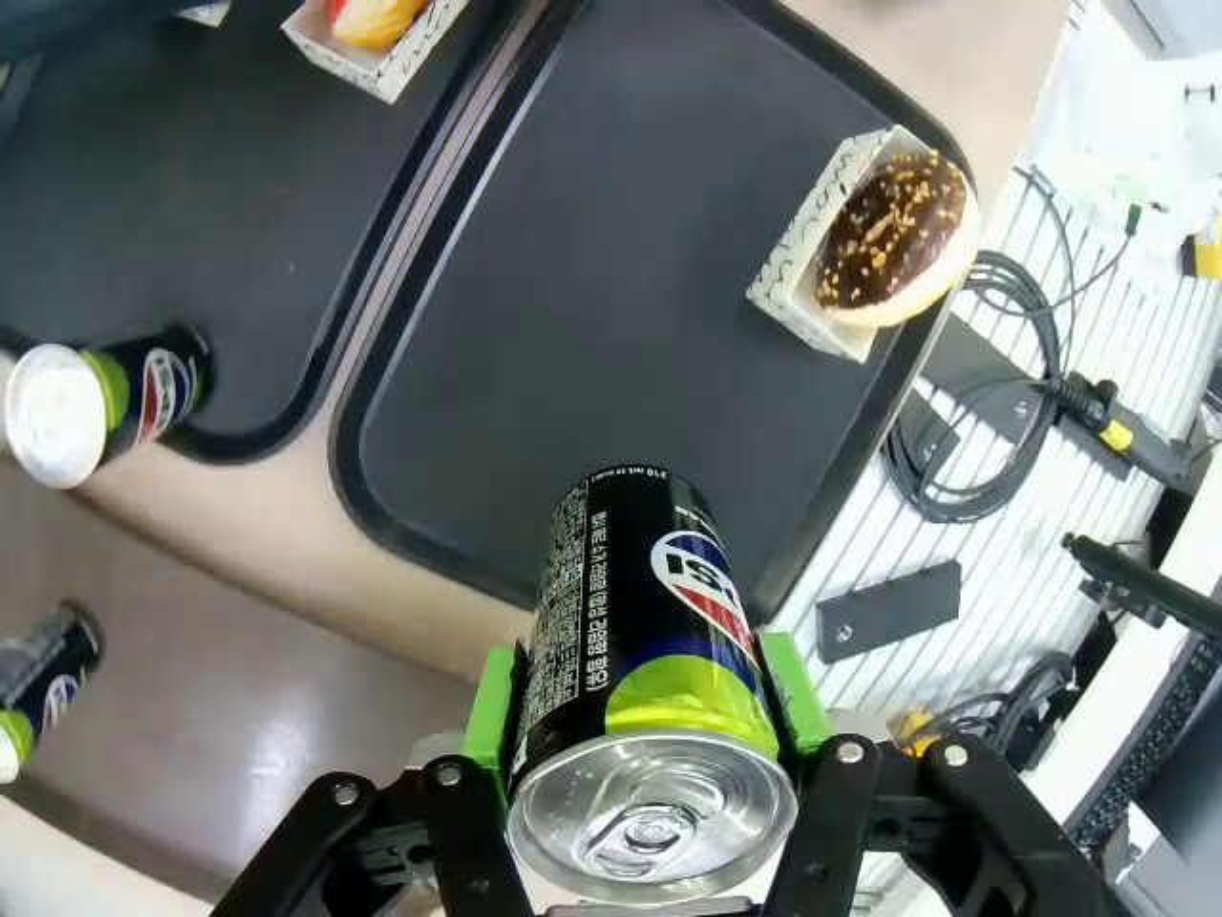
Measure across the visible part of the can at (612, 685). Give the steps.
True size ≈ 4.3 cm
Opposite edges: (526, 685), (762, 685)
Size in pixels = 762 - 526 = 236 px
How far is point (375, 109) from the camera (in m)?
0.287
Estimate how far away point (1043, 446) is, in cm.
59.3
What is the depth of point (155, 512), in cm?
32.0
